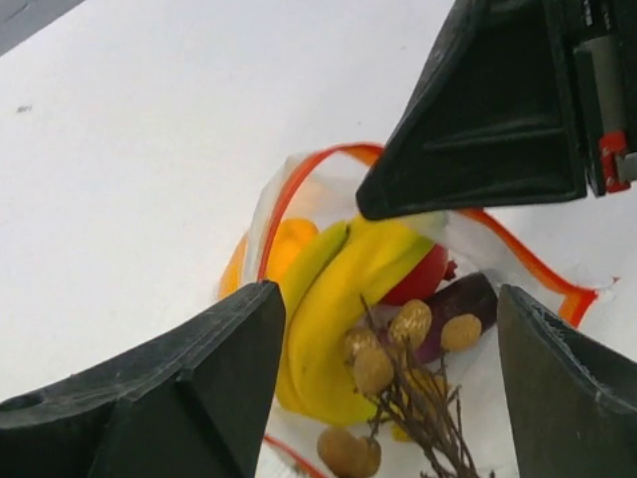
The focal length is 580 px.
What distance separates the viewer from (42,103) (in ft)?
1.850

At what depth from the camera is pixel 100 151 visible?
1.751 feet

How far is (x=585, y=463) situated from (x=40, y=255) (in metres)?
0.490

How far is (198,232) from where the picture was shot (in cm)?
48.7

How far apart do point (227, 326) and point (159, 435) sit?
0.032 m

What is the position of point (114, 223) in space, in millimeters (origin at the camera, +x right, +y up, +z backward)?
(-163, 13, -498)

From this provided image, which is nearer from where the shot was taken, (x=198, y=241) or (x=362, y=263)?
(x=362, y=263)

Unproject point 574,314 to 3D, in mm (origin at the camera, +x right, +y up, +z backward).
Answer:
(108, -32, -231)

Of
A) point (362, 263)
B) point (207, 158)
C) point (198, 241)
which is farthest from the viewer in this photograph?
point (207, 158)

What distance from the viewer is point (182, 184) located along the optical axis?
0.510 metres

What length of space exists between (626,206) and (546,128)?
349mm

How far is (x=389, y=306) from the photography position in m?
0.298

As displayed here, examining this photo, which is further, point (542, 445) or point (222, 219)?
point (222, 219)

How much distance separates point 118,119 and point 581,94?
1.546ft

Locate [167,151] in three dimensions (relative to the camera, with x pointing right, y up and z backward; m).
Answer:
(-0.129, 0.076, -0.527)

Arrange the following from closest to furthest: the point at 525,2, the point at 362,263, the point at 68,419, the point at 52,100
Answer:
the point at 68,419
the point at 525,2
the point at 362,263
the point at 52,100

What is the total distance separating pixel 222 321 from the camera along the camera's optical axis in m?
0.116

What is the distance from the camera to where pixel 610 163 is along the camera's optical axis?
0.164m

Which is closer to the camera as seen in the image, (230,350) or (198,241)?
(230,350)

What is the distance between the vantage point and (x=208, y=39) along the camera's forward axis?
1.927 feet

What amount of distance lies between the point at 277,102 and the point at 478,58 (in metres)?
0.389

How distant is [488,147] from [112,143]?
16.68 inches

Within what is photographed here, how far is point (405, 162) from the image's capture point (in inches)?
7.78
